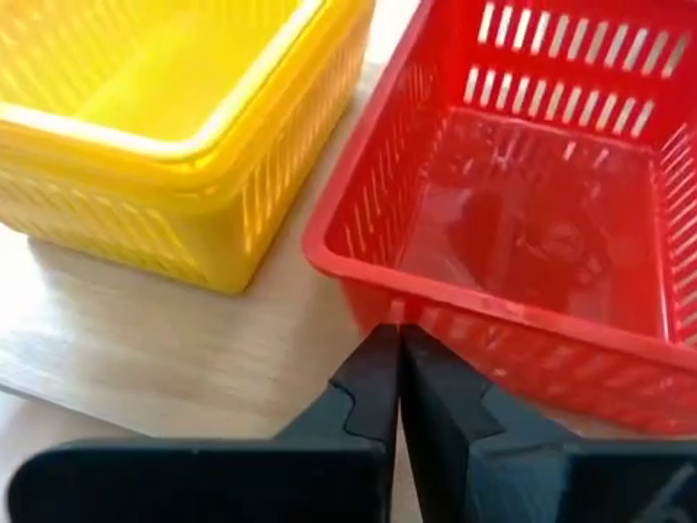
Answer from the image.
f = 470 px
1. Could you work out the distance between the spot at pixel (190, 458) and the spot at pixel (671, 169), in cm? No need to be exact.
23cm
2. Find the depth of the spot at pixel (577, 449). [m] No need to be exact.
0.04m
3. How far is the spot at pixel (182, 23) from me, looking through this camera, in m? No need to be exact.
0.22m
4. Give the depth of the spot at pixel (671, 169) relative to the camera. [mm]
196mm
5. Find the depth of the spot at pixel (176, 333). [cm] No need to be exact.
15cm
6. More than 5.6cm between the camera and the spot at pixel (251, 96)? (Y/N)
Y
